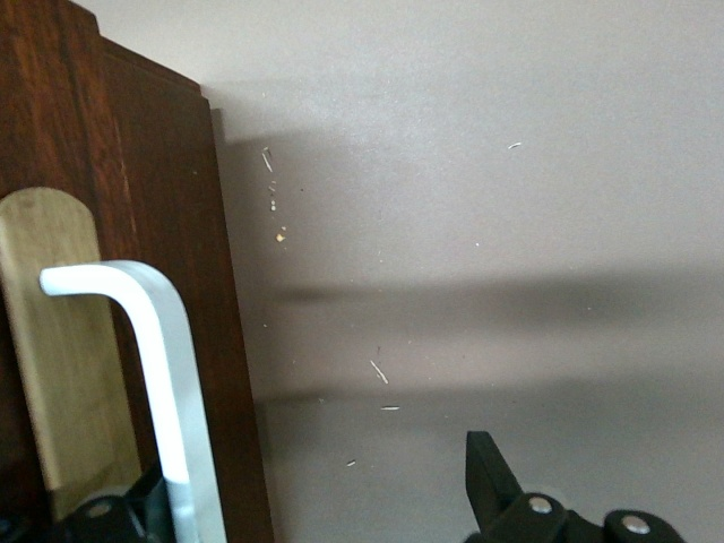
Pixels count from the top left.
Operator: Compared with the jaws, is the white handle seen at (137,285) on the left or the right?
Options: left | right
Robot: left
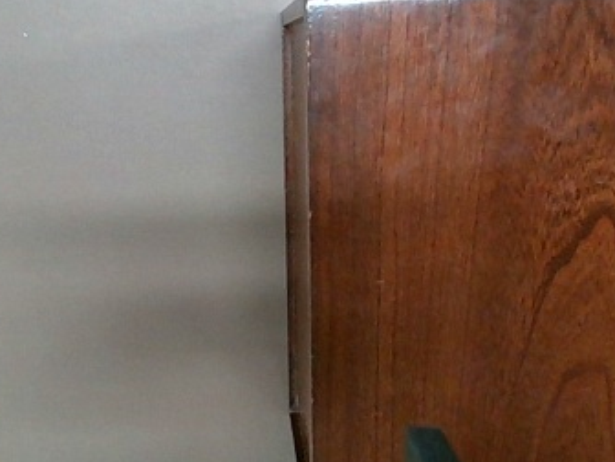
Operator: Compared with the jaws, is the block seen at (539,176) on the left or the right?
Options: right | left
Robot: right
